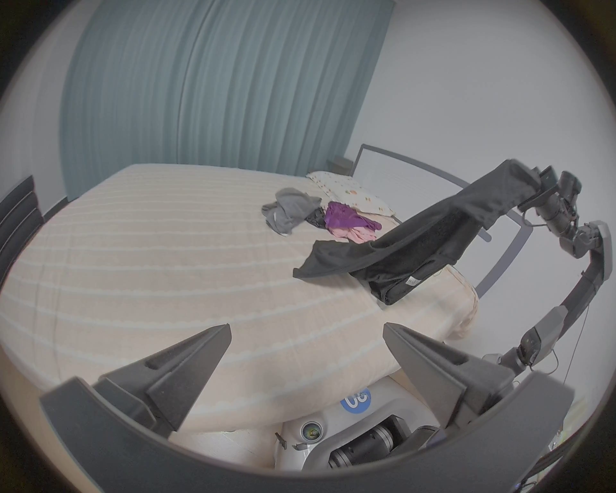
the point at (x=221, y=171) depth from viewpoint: 1.041 m
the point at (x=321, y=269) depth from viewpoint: 0.450 m
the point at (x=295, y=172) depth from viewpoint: 1.694 m
